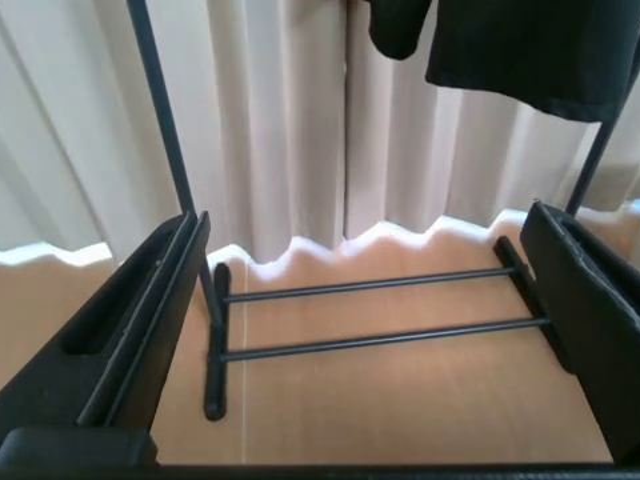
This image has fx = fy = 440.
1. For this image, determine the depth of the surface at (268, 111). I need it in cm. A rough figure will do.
approximately 94 cm
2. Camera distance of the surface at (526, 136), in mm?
approximately 1092 mm
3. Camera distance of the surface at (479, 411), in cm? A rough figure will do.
approximately 85 cm
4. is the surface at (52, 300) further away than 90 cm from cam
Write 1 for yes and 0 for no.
1
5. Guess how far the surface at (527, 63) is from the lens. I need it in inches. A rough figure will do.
approximately 19 in
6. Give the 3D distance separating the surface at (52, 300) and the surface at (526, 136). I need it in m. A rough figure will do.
approximately 1.27 m
